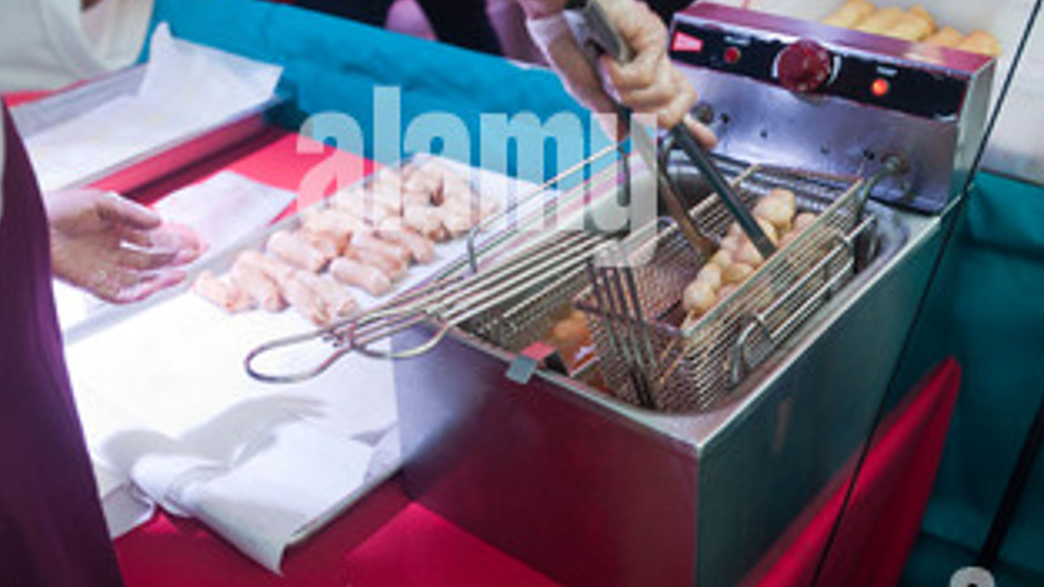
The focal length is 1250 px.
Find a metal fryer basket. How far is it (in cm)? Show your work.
Location: (738, 318)
Edge pixels: (598, 365), (872, 181)
Size in pixels = √((872 - 598)² + (365 - 181)²) = 330 px
Actual size ≈ 25.0 cm
Distance = focal length · actual size / size in pixels = 1250 · 25.0 / 330 = 94.7 cm
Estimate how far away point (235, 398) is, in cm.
119.2
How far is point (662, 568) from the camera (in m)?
0.915
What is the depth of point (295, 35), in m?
1.749
